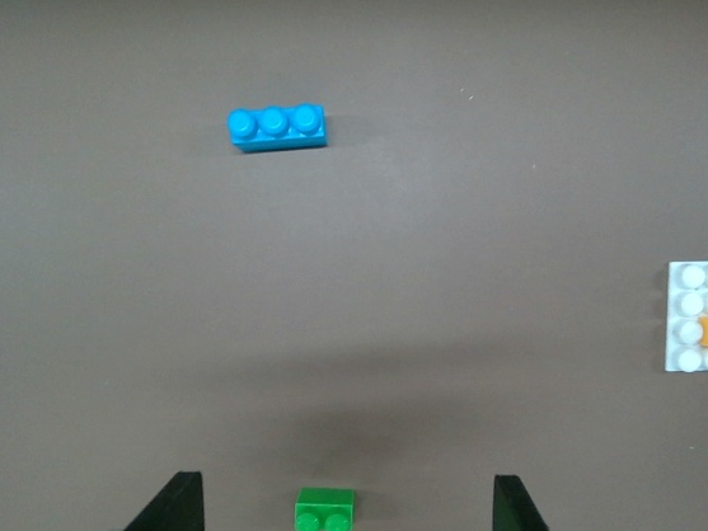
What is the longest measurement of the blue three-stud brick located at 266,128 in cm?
9.4 cm
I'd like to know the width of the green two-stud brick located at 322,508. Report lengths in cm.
4.5 cm
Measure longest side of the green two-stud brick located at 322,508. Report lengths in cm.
6.4 cm
